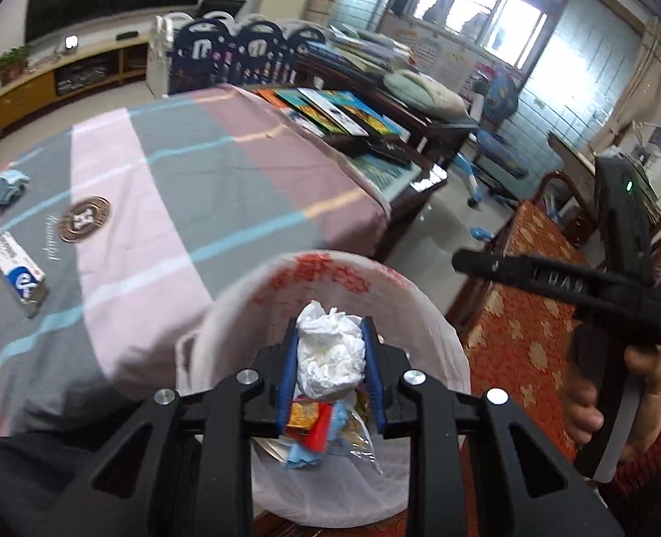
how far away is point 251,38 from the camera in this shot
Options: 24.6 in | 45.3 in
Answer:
45.3 in
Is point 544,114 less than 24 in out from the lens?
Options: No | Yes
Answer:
No
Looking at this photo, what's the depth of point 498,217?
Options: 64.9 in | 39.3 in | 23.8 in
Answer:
64.9 in
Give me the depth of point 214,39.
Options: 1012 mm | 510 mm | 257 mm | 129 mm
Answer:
1012 mm
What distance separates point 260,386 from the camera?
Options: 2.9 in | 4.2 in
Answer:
2.9 in
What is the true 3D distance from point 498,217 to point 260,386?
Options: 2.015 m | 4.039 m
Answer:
2.015 m
